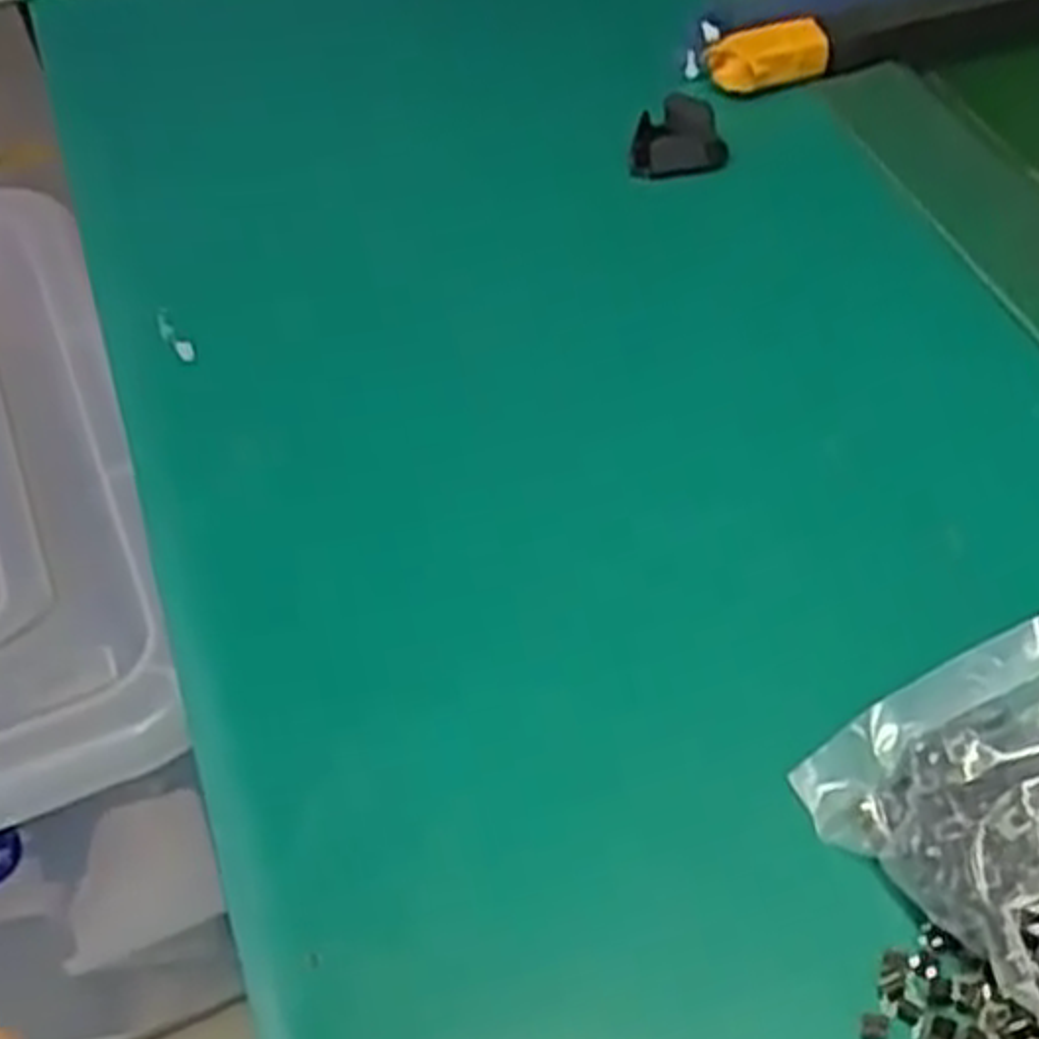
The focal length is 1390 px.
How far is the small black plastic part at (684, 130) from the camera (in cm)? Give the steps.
Edge pixels: (629, 151), (728, 151)
Physical size ~ 4.0 cm
Size in the image = 728 - 629 = 99 px
Depth = focal length * physical size / size in the image = 1390 * 4.0 / 99 = 56.2 cm
